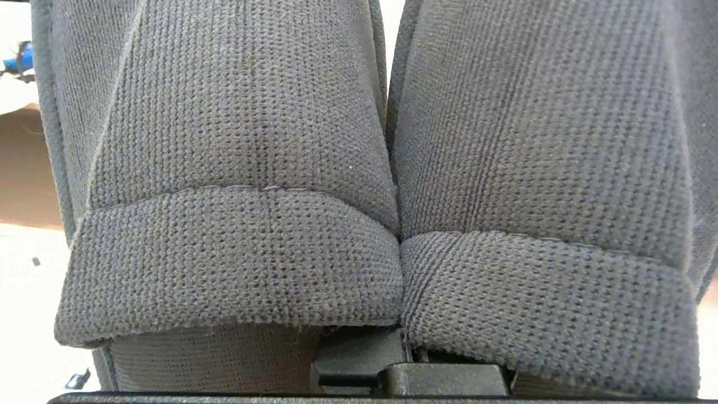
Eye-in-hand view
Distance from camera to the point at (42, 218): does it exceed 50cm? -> yes
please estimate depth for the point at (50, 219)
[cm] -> 94.8cm from the camera.
